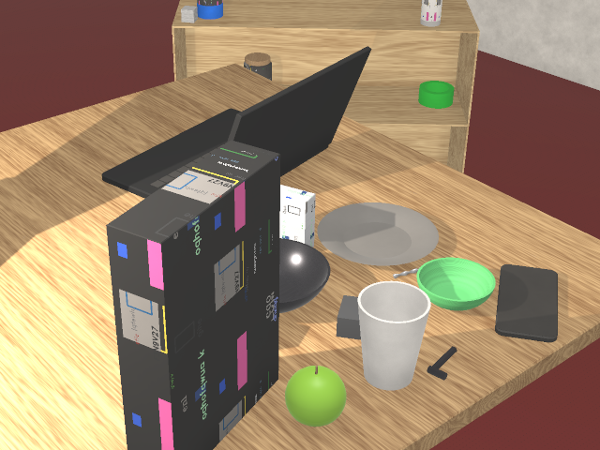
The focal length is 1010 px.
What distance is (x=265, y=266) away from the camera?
1025 mm

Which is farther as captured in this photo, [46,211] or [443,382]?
[46,211]

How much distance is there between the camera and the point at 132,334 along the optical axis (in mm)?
913

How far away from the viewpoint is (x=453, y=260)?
1.295 m

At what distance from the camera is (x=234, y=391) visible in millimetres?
1041

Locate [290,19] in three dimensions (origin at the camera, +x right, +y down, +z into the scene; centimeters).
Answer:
(-2.9, -60.0, 295.0)

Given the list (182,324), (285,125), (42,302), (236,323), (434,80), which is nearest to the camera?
(182,324)

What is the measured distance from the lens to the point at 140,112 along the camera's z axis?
5.689 ft

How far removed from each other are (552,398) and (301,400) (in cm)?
153.9

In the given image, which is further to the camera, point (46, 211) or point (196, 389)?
point (46, 211)

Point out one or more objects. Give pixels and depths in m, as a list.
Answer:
- plate (378,233): 1.396 m
- bowl (456,283): 1.292 m

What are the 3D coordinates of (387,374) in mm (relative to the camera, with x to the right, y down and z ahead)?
(96, 163, 1104)

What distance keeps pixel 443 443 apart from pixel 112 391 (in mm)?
1332

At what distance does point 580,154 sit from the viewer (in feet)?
11.661

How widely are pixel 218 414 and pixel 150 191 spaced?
0.525m

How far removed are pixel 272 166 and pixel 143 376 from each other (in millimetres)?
233

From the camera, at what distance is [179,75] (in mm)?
3048

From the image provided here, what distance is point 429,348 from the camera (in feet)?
3.887
